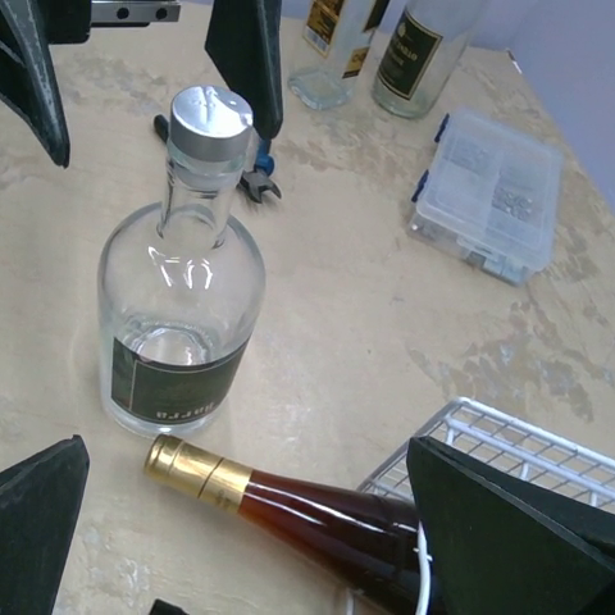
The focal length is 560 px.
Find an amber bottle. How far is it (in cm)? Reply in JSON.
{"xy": [349, 528], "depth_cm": 31.8}
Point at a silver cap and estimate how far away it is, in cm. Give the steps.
Position in the image: (210, 109)
Edge pixels: (169, 124), (251, 124)
Apparent span = 251 − 169 = 82 px
True span ≈ 3.2 cm
Depth = focal length × true span ÷ apparent span = 560 × 3.2 ÷ 82 = 21.9 cm
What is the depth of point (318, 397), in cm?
43.4
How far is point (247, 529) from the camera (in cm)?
36.5
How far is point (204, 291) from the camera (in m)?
0.277
